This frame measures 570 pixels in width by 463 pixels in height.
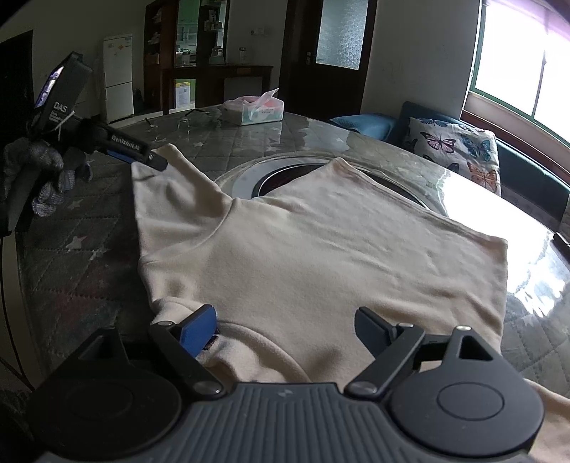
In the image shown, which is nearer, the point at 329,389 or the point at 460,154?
the point at 329,389

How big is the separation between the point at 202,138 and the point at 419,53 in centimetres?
185.4

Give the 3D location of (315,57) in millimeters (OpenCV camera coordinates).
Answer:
(293, -1817, 2084)

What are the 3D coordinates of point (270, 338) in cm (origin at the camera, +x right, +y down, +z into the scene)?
(-0.9, 5.7, 15.7)

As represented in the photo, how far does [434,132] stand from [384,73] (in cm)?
71.9

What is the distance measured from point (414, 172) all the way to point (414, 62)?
1.69m

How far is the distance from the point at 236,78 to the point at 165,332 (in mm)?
2955

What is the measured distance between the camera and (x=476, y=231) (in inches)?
11.02

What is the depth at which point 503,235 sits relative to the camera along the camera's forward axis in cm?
30.8

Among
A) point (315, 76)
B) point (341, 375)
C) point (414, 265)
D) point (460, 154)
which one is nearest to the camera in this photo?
point (341, 375)

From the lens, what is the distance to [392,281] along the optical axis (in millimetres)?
211

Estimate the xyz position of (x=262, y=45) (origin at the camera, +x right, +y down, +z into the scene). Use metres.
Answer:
(-0.219, -1.968, 2.058)

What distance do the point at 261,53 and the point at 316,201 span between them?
2.59 meters

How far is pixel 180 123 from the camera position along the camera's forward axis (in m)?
0.54

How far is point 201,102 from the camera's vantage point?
2.85 meters

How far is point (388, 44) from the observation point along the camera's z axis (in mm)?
1446

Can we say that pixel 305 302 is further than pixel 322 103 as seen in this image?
No

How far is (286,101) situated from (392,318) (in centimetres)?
261.8

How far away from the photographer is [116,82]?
2.85 meters

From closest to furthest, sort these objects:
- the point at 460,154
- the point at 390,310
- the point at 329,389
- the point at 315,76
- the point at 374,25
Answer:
the point at 329,389 → the point at 390,310 → the point at 460,154 → the point at 374,25 → the point at 315,76

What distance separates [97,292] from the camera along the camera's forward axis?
0.17 m

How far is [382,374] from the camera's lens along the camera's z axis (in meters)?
0.06

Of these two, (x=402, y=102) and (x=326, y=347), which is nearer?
(x=326, y=347)
